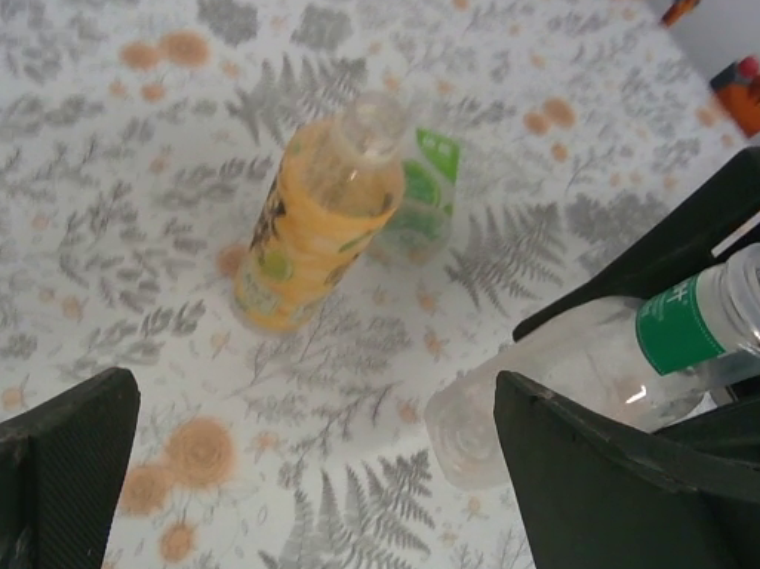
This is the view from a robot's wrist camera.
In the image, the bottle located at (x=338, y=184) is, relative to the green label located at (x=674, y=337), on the left.
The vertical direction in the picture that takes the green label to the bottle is up.
